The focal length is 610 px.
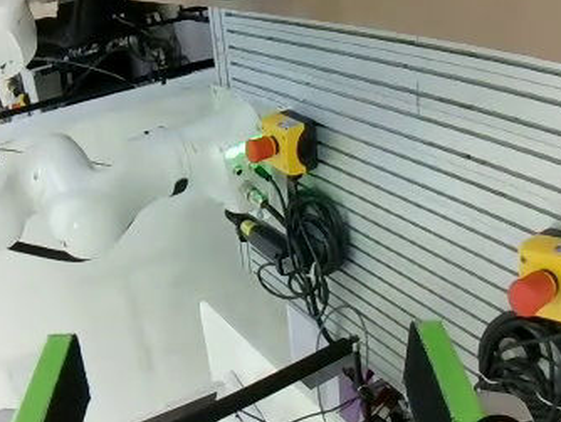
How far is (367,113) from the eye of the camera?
2.672 ft

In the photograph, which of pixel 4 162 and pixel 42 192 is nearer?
pixel 42 192

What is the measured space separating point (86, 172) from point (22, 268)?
30.00 inches

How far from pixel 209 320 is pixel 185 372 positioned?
0.59 meters

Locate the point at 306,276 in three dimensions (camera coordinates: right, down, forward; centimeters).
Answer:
(4.5, 11.1, 103.2)

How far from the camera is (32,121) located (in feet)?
4.06

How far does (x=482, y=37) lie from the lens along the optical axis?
0.45 metres

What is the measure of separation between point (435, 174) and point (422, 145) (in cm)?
3.9

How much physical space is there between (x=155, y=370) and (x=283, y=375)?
1.14 m

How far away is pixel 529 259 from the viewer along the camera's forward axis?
0.58 metres

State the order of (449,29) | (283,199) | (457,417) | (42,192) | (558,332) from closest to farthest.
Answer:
(457,417) → (449,29) → (558,332) → (42,192) → (283,199)

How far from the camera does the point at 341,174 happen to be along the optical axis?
912 millimetres

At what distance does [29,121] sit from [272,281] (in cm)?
62.4

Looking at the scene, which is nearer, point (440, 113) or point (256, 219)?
point (440, 113)

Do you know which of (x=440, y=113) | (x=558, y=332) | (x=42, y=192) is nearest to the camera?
(x=558, y=332)

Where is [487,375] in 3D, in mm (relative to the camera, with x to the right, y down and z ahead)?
(258, 205, 710)

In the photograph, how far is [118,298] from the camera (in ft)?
5.48

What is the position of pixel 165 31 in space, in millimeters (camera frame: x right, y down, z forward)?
(-627, -986, 3211)

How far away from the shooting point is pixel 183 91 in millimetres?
1345

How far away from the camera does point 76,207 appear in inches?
33.93

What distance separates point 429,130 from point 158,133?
0.47 meters

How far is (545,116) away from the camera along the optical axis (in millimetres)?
571

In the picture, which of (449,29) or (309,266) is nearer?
(449,29)
